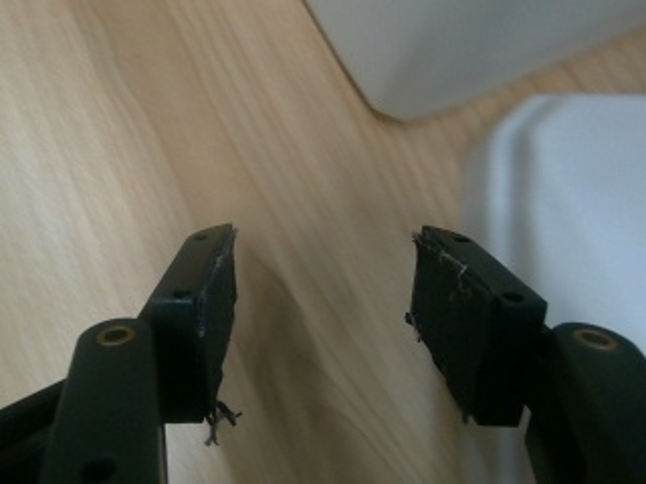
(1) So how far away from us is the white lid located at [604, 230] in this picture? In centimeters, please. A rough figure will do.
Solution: Maybe 12 cm.
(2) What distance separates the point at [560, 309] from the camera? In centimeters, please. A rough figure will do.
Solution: It's 11 cm away.
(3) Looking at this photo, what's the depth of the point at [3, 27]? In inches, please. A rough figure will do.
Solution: The point at [3, 27] sits about 5 in away.
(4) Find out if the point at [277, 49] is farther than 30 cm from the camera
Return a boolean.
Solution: false
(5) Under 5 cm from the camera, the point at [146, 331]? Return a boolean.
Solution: false
